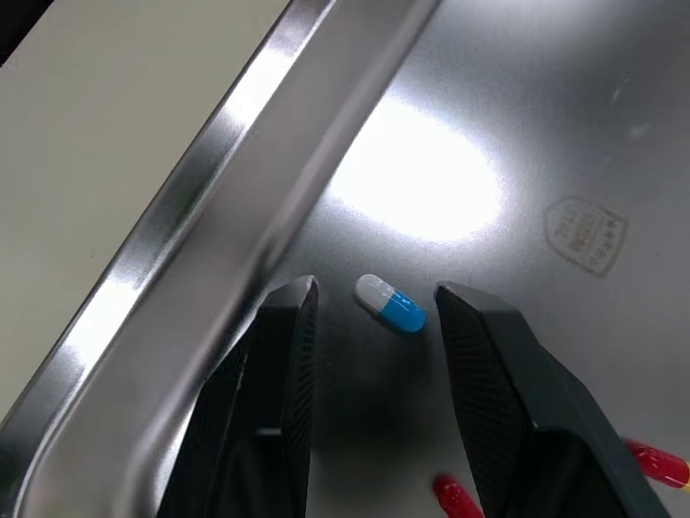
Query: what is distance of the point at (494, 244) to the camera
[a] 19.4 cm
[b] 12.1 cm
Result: [b]
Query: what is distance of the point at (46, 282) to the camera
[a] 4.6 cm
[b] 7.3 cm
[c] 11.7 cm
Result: [c]
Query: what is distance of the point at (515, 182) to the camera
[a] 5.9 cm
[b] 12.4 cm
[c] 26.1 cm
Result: [b]
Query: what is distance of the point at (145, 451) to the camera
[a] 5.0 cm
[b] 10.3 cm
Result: [b]
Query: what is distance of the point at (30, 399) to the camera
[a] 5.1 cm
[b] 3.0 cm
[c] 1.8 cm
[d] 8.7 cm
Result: [d]
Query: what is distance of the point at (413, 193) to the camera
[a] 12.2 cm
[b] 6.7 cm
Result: [a]
